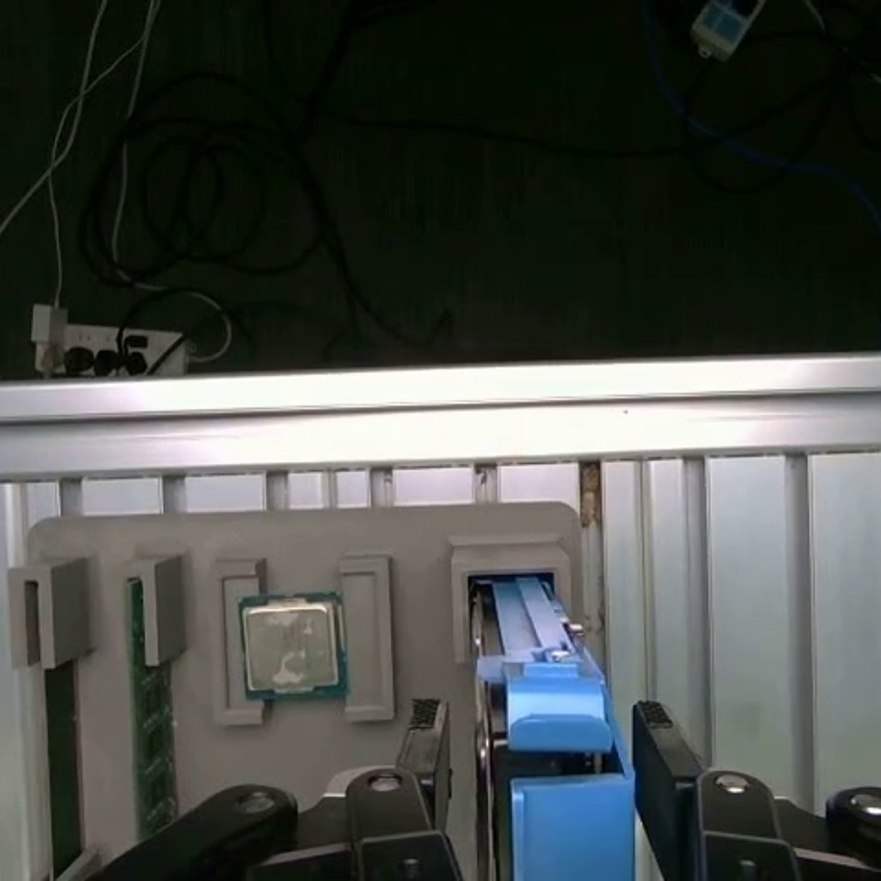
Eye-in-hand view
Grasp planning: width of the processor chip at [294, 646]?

My estimate is 3.5 cm.

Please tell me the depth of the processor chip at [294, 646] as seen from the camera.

The camera is 25.8 cm from the processor chip at [294, 646].

